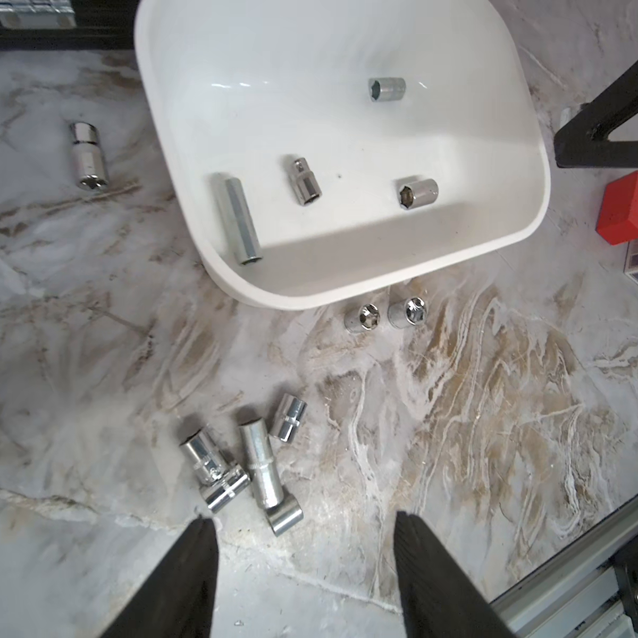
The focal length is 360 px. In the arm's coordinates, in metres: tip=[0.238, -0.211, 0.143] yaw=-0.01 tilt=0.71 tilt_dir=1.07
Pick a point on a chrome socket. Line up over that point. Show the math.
Chrome socket: at (290, 410)
Going straight down, the gripper lands at: (226, 451)
Gap right in the picture ≈ 0.036 m
Gap up in the picture ≈ 0.022 m
Picture right, in the arm's axes = (cos(yaw), sin(yaw)) = (cos(-0.01), sin(-0.01)) = (1.000, -0.010)
Picture up, in the arm's axes = (-sin(yaw), cos(yaw)) = (0.010, 1.000)
Move = gap right · picture right + gap up · picture up = 0.036 · (1.000, -0.010) + 0.022 · (0.010, 1.000) = (0.036, 0.022) m
Goal = tip + move = (0.238, -0.211) + (0.036, 0.022) = (0.274, -0.189) m
Distance to move = √(0.036² + 0.022²) = 0.042 m
Lined up already (within 0.02 m)? 0.042 ≥ 0.02, so no
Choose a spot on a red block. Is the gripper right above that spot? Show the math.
Red block: at (623, 222)
Going straight down, the gripper lands at: (226, 451)
Gap right in the picture ≈ 0.361 m
Gap up in the picture ≈ 0.180 m
Picture right, in the arm's axes = (cos(yaw), sin(yaw)) = (cos(-0.01), sin(-0.01)) = (1.000, -0.010)
Picture up, in the arm's axes = (-sin(yaw), cos(yaw)) = (0.010, 1.000)
Move = gap right · picture right + gap up · picture up = 0.361 · (1.000, -0.010) + 0.180 · (0.010, 1.000) = (0.363, 0.176) m
Goal = tip + move = (0.238, -0.211) + (0.363, 0.176) = (0.601, -0.035) m
Distance to move = √(0.363² + 0.176²) = 0.403 m
Lined up (within 0.02 m)? 0.403 ≥ 0.02, so no
